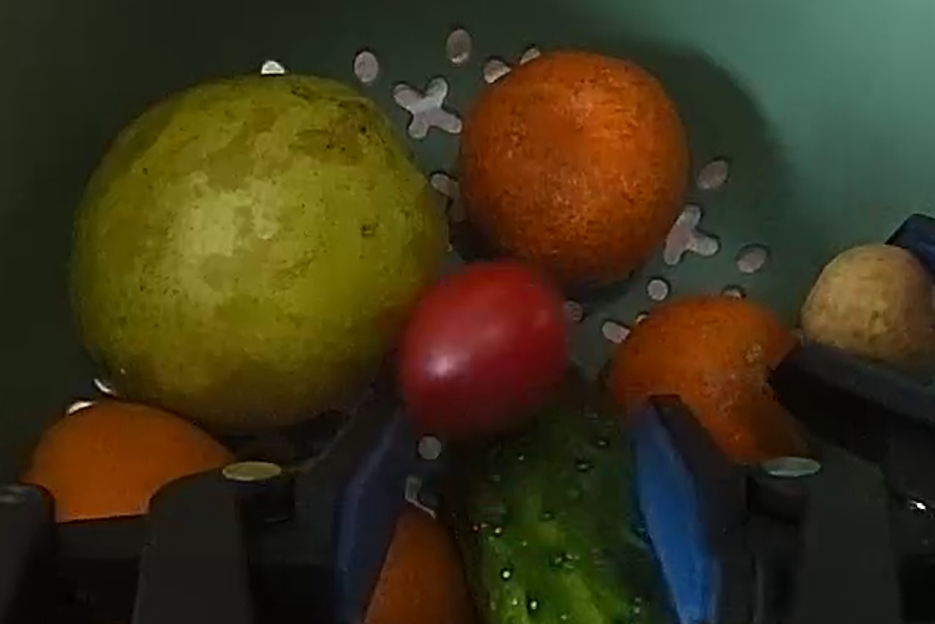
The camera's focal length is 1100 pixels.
Sweeping the dark cucumber closer to the large yellow-green pear-like fruit near x=260, y=238: fingers go on which side of the dark cucumber, left or right, in the camera view?
(A) right
(B) left
Answer: (A)
Which direction would be a mistaken instruction for sliding from the large yellow-green pear-like fruit near x=260, y=238 over to the dark cucumber in this image, left or right?
(A) right
(B) left
Answer: (B)
